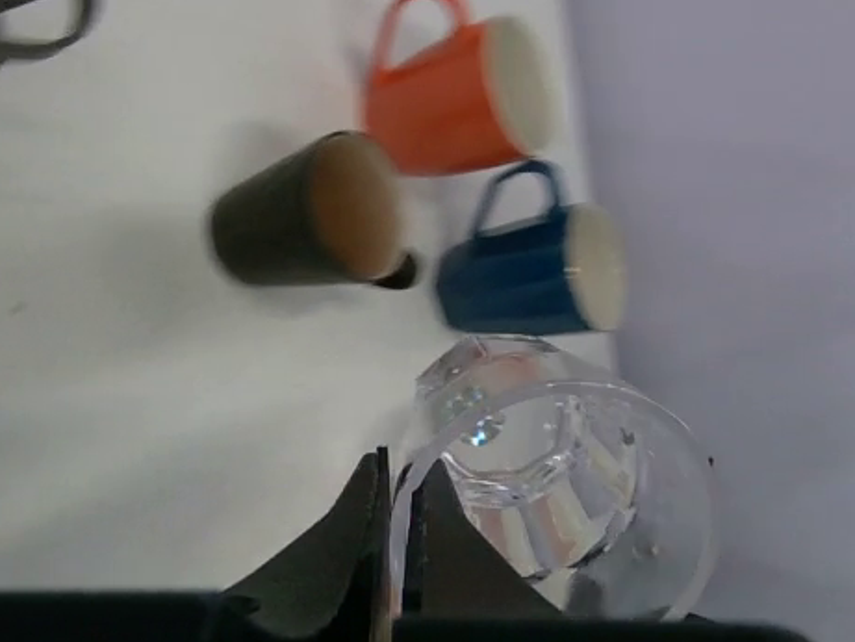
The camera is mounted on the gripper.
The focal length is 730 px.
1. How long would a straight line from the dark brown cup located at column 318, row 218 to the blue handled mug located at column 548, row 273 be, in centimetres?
roughly 18.5 centimetres
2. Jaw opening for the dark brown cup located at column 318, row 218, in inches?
roughly 2.4 inches
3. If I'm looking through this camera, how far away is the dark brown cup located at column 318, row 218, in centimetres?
roughly 30.4 centimetres
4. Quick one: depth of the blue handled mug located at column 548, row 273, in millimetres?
roughly 446 millimetres
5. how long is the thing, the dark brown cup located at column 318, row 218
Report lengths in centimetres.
roughly 9.1 centimetres
